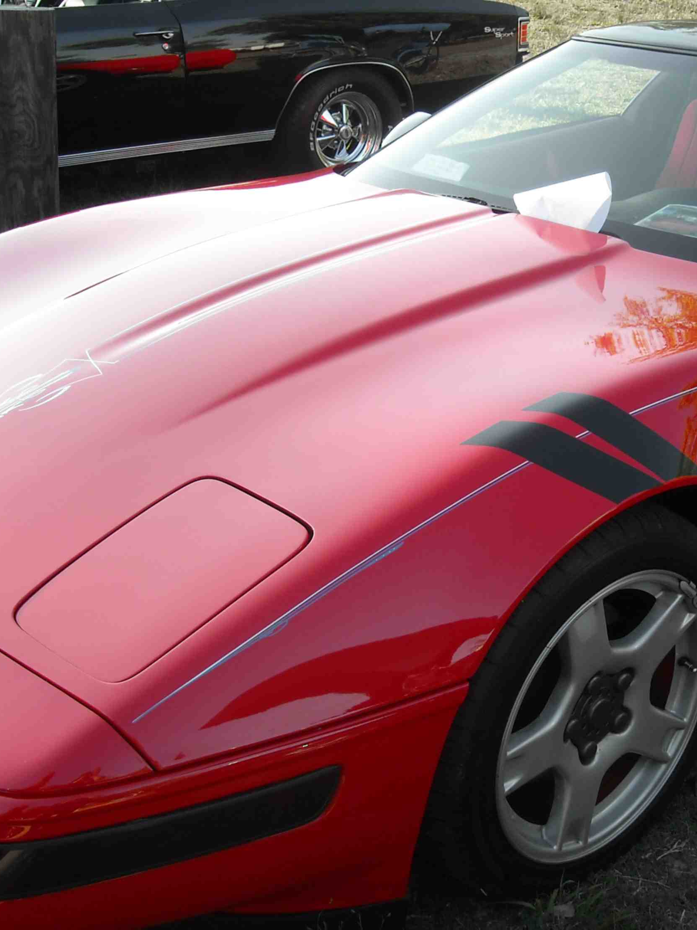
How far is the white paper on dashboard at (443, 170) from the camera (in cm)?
304.1
